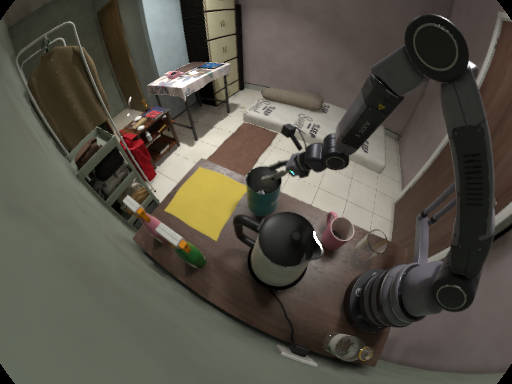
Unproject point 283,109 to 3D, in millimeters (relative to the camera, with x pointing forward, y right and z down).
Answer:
(2195, 351, -1053)

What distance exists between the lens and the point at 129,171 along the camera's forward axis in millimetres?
1013

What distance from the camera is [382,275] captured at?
1.188ft

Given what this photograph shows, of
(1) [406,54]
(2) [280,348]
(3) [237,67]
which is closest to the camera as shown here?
(1) [406,54]

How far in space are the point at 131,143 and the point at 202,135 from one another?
0.914 meters

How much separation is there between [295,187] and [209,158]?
3.044 feet

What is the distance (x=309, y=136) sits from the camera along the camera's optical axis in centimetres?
196.1

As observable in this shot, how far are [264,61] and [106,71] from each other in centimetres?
279.5

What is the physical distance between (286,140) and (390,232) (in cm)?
148.5

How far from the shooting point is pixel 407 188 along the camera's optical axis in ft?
4.415

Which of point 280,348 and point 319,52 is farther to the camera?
point 319,52

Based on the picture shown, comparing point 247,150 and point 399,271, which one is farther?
point 247,150

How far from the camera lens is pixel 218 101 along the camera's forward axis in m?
2.476

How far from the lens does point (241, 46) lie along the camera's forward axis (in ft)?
7.207

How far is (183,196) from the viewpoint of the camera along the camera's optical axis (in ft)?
2.201

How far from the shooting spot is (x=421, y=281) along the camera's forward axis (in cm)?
22.8

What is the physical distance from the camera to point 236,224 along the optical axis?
41.5cm

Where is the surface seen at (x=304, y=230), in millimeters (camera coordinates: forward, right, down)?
(359, 97, 77)

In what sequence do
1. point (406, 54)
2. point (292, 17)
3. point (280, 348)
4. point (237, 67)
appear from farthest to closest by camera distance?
point (237, 67) → point (292, 17) → point (280, 348) → point (406, 54)

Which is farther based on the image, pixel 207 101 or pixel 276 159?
pixel 207 101

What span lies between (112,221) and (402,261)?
115.6 cm

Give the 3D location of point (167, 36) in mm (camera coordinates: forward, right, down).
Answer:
(1517, -1079, -1896)

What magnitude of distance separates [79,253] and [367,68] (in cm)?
279.4
